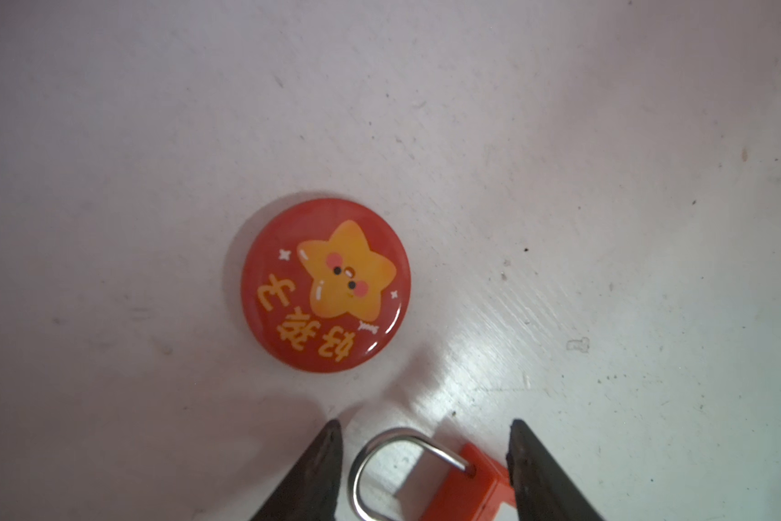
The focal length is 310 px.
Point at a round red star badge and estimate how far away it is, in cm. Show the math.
Location: (325, 284)
Opposite edges: (251, 247), (400, 322)
Size in the image = sqrt((400 - 251)**2 + (322 - 247)**2) = 167 px
Actual size ~ 4.9 cm
Depth = focal length * actual size / size in the image = 310 * 4.9 / 167 = 9.1 cm
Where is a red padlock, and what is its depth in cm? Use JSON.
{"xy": [463, 504], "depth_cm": 10.7}
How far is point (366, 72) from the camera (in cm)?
9.7
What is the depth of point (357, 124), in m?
0.097
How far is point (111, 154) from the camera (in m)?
0.075
